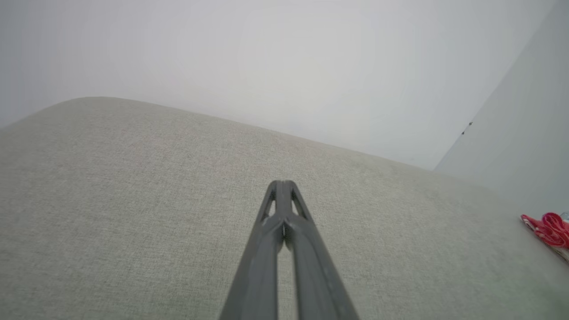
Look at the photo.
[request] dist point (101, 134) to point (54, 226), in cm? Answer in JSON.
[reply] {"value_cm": 17.1}
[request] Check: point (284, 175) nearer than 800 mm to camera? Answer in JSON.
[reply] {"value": true}
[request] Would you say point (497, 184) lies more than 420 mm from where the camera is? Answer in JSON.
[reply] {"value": true}
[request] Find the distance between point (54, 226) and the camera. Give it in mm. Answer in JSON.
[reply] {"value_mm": 190}
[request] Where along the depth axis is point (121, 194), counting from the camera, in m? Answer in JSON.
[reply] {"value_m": 0.236}
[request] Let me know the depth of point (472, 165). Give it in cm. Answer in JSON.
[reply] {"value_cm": 83.1}
